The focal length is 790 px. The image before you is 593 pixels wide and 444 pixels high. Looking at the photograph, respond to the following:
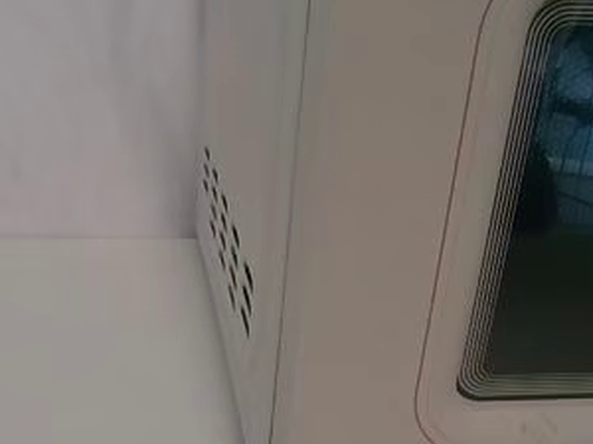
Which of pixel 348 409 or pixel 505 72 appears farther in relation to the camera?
pixel 348 409

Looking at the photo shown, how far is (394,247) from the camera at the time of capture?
0.737 ft

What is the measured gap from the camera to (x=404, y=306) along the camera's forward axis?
0.234m

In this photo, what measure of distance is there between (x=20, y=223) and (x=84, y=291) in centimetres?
9.9

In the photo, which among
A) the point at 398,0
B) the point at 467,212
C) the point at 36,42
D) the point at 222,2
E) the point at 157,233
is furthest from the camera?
the point at 157,233

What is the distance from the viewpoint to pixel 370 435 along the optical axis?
0.252 metres

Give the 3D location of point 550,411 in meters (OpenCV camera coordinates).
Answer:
(0.081, 0.061, 0.262)

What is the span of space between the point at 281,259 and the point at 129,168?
0.320 meters

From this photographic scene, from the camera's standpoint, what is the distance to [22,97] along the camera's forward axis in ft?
1.636

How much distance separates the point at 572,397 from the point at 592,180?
7.5 cm

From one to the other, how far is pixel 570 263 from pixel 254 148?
0.114 metres

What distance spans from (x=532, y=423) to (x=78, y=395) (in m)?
0.212

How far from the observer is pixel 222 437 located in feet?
1.168

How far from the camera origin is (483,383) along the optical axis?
255 mm

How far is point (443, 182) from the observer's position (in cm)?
21.9

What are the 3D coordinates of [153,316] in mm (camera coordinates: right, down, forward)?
(-84, 56, 452)

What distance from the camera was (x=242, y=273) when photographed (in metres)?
0.325

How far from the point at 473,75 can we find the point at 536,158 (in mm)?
34

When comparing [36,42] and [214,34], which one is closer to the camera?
[214,34]

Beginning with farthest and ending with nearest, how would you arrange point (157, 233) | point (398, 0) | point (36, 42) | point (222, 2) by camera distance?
point (157, 233) → point (36, 42) → point (222, 2) → point (398, 0)

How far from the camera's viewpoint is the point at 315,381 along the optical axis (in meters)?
0.239

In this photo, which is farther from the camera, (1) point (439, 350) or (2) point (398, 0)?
(1) point (439, 350)

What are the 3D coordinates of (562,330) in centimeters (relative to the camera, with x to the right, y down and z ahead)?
(8.1, 3.4, 25.4)
